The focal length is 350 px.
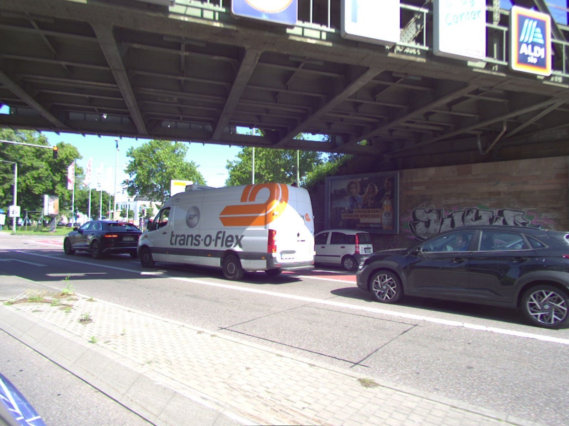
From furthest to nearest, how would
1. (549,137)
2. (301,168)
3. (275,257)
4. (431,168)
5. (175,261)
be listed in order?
(301,168), (431,168), (549,137), (175,261), (275,257)

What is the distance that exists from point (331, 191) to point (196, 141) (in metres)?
7.15

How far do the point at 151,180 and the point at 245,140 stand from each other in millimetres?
34890

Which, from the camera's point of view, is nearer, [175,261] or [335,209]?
[175,261]

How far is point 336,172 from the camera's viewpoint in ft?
61.1

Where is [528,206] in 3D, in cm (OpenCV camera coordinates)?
(926, -23, 1341)

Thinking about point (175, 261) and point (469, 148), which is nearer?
point (175, 261)

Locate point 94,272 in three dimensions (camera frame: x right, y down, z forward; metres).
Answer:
(-5.83, 1.79, 10.93)

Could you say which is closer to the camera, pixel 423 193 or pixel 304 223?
pixel 304 223

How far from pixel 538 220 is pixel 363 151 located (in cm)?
788

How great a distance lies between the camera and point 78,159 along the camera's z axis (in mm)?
76495

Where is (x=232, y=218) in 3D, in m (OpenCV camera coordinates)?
(-1.43, 0.15, 9.77)

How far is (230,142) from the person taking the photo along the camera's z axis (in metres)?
15.7

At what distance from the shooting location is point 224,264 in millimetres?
9773

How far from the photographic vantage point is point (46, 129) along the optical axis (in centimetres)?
1363

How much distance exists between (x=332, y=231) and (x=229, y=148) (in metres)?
6.26

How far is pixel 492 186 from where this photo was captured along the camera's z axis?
46.3ft

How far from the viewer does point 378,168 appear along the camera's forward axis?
1829 centimetres

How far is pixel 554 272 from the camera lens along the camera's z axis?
5.34 meters

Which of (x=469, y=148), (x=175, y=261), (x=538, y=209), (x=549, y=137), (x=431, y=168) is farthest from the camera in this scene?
(x=431, y=168)

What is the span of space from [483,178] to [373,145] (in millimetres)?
5419

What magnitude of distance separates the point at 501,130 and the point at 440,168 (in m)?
2.61

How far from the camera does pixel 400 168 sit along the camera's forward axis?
18.1 meters
